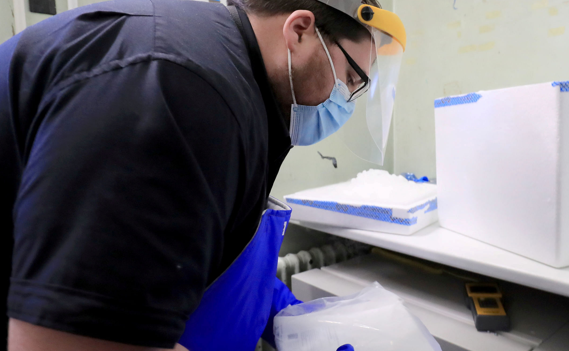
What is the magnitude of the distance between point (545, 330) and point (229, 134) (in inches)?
31.4

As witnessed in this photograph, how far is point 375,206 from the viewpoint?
1.06 metres

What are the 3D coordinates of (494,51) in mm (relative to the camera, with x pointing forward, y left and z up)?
(1406, -774, 458)

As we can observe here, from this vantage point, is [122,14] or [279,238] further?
[279,238]

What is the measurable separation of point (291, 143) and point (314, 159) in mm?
926

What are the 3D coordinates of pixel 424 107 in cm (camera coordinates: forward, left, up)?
(170, -61, 30)

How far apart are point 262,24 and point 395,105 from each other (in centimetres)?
131

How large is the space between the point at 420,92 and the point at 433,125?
0.16 m

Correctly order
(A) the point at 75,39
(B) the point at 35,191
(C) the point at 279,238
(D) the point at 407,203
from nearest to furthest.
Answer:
(B) the point at 35,191 < (A) the point at 75,39 < (C) the point at 279,238 < (D) the point at 407,203

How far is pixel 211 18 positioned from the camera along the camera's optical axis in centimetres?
57

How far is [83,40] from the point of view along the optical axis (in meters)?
0.47

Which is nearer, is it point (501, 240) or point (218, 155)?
point (218, 155)

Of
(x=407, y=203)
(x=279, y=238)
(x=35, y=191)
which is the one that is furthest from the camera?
(x=407, y=203)

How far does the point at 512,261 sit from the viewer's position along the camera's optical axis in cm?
76

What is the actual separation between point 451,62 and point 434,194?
0.69 metres

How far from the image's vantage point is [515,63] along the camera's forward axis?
1.34 m

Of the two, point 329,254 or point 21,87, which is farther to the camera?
point 329,254

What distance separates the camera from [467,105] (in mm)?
887

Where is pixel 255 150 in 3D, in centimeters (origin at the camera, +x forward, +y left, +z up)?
(50, 3, 3)

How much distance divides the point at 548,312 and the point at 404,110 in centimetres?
112

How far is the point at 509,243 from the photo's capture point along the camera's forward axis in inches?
32.1

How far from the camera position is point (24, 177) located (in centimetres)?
40

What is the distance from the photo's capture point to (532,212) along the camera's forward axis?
737 millimetres
